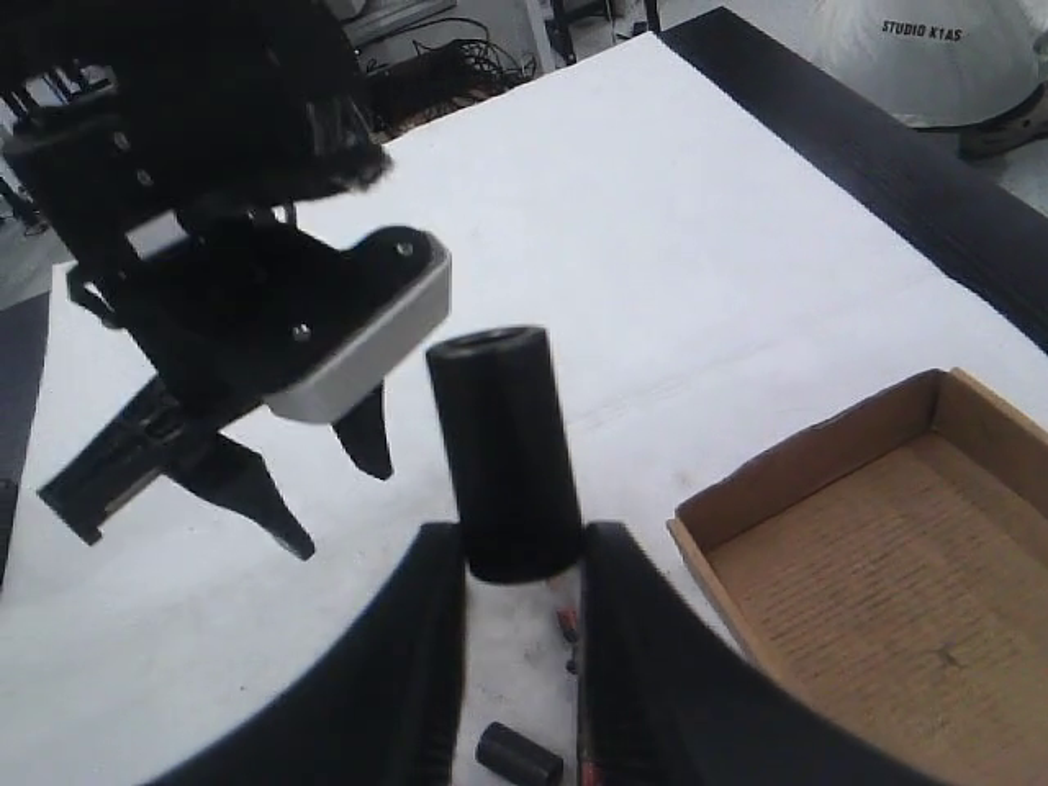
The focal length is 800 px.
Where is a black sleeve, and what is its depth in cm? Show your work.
Pixel: (505, 451)
Endpoints: (484, 330), (530, 581)
Apparent size = sqrt((530 - 484)**2 + (581 - 330)**2) = 255 px
Actual size ~ 3.6 cm
Distance from the camera = focal length * actual size / apparent size = 800 * 3.6 / 255 = 11.3 cm
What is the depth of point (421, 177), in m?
0.692
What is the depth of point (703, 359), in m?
0.468
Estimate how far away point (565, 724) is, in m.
0.348
